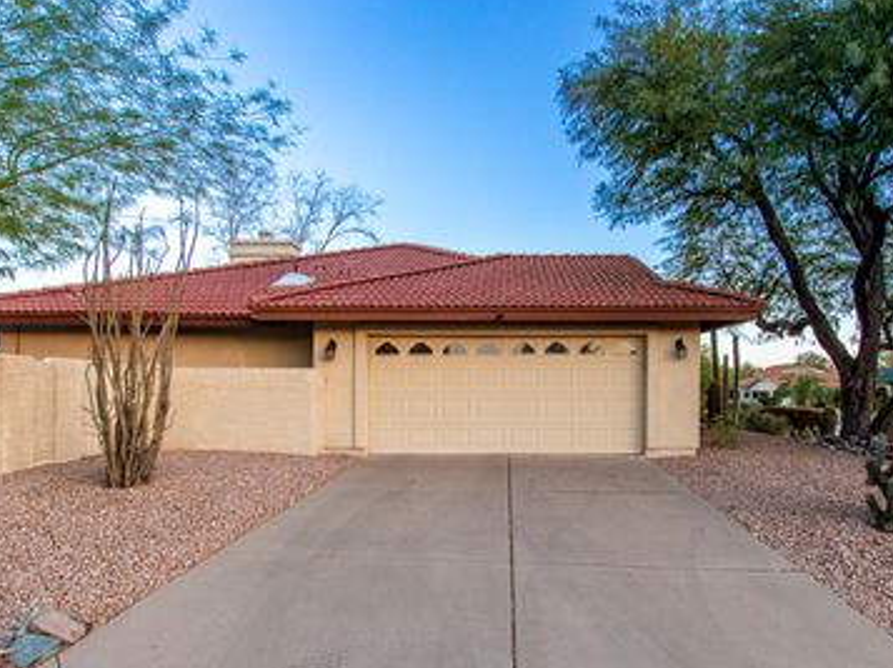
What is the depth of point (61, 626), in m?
3.402
